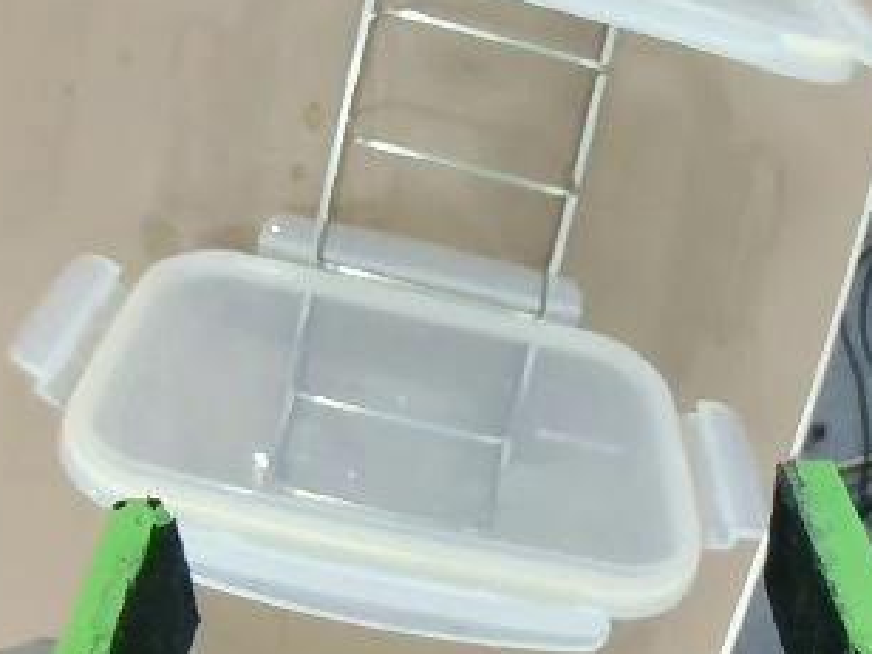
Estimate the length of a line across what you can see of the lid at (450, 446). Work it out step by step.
Real size ≈ 18.7 cm
Endpoints: (90, 356), (694, 507)
Size in pixels = sqrt((694 - 90)^2 + (507 - 356)^2) = 623 px
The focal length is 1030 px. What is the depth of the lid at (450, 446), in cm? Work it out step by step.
Distance = focal length * real size / size in pixels = 1030 * 18.7 / 623 = 30.9 cm
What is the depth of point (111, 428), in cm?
26.7
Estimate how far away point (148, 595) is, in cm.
11.7
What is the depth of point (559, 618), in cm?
25.8
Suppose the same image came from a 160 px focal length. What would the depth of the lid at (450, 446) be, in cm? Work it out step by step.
Distance = focal length * real size / size in pixels = 160 * 18.7 / 623 = 4.8 cm
